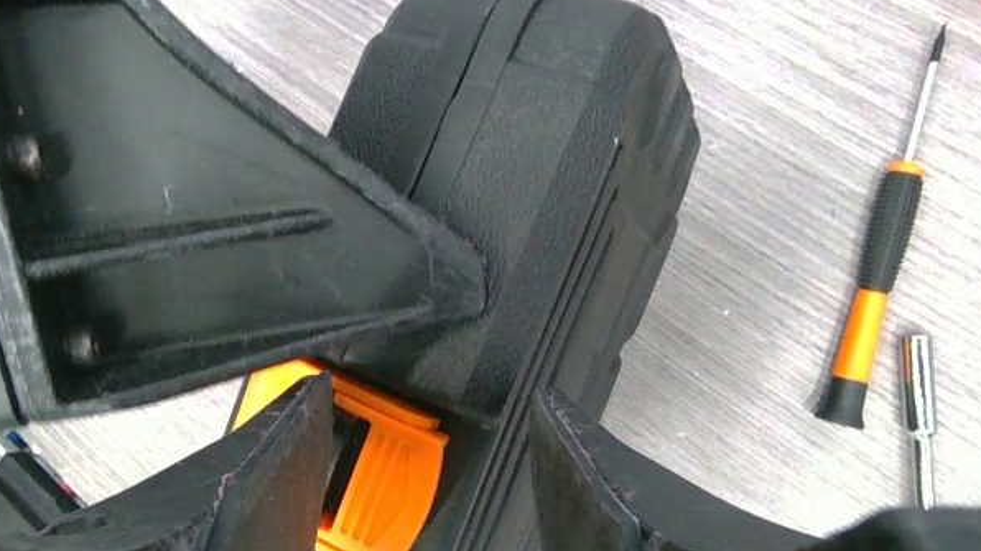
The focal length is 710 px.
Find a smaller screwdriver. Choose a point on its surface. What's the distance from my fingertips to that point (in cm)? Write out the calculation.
Where the fingertips would meet: at (427, 399), depth ≈ 14.9 cm
Smaller screwdriver: at (901, 191), depth ≈ 24.4 cm
Forward = object depth - fingertip depth = 24.4 - 14.9 = 9.5 cm
Right of the fingertips ≈ 16.2 cm
Down from the fingertips ≈ -6.1 cm
Distance = sqrt(forward^2 + right^2 + down^2) = sqrt(9.5^2 + 16.2^2 + (-6.1)^2) = 19.7 cm
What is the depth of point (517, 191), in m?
0.147
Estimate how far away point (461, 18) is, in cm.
15.8
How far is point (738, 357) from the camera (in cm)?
26.7
